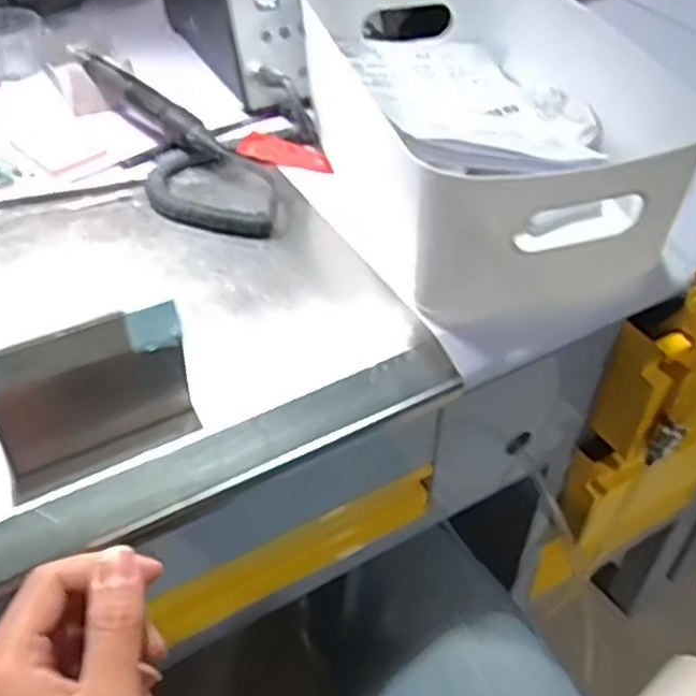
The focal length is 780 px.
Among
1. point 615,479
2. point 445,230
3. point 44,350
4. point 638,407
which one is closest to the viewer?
point 44,350

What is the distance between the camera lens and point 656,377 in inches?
23.15

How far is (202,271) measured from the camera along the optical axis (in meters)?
0.534

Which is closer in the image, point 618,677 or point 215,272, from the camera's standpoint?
point 215,272

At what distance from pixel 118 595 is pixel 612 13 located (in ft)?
3.216

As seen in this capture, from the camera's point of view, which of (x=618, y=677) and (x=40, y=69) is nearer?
(x=40, y=69)

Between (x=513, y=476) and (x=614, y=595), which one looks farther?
(x=614, y=595)

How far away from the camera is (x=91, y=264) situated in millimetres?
537

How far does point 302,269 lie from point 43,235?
18.6cm

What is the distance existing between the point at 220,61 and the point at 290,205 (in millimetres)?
221

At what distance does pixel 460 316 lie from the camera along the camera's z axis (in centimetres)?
47.2

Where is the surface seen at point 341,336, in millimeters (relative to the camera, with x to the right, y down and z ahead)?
(-4, -7, 493)

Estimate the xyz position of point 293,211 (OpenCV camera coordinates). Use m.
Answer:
(-0.040, -0.101, 0.576)

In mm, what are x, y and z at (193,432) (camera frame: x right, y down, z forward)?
(-83, 45, 428)

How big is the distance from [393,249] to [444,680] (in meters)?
0.316

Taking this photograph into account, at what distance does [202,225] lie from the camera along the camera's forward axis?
564mm

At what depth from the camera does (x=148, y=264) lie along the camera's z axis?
53.8cm

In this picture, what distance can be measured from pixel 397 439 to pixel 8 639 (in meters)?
0.443

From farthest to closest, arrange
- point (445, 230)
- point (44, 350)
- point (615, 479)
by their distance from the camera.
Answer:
point (615, 479) > point (445, 230) > point (44, 350)

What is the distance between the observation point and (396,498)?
0.609 meters

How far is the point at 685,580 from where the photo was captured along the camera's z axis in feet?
4.208

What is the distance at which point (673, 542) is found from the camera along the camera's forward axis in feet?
4.035

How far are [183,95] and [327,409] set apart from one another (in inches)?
15.85
